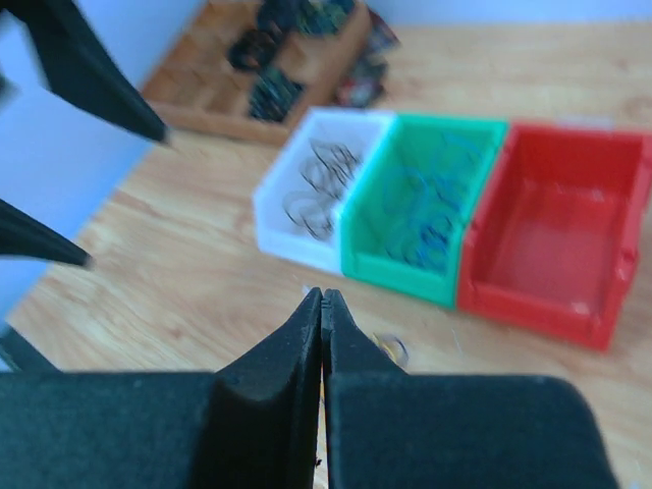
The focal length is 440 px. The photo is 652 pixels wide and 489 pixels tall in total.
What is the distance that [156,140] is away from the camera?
0.275m

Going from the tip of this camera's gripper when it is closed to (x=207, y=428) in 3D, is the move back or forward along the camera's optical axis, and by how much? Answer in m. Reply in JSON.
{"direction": "back", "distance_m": 0.116}

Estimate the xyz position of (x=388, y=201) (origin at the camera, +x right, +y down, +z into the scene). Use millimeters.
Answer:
(69, -47, 475)

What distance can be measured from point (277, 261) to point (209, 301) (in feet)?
0.326

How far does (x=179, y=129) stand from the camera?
0.809 metres

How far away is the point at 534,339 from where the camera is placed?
0.369 metres

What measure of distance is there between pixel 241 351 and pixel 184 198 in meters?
0.306

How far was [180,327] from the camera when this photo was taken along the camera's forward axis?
21.38 inches

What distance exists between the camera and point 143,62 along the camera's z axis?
0.816 meters

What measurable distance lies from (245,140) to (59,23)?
1.535ft

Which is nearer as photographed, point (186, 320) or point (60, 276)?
point (186, 320)

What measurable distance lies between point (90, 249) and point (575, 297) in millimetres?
690

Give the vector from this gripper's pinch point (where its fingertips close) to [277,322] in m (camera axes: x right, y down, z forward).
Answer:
(-0.053, 0.067, 0.339)

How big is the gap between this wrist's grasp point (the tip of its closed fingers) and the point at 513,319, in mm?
259

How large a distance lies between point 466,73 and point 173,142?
1.677 feet

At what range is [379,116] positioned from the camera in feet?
1.602

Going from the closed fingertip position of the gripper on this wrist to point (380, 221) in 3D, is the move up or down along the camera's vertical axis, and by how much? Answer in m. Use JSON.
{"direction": "up", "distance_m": 0.043}

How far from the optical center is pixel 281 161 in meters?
0.515

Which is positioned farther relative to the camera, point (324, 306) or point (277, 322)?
point (277, 322)

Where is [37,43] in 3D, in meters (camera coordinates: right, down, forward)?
(-0.154, -0.107, 0.237)

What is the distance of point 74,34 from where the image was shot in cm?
22.9

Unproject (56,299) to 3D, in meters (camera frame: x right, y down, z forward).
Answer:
(-0.410, 0.083, 0.680)

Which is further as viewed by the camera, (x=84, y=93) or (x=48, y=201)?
(x=48, y=201)

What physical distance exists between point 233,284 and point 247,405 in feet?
1.691

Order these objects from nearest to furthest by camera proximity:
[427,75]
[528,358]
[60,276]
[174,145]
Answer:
[528,358], [427,75], [60,276], [174,145]

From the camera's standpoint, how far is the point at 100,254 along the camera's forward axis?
697 millimetres

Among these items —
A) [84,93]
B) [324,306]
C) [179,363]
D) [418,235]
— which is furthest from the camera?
[179,363]
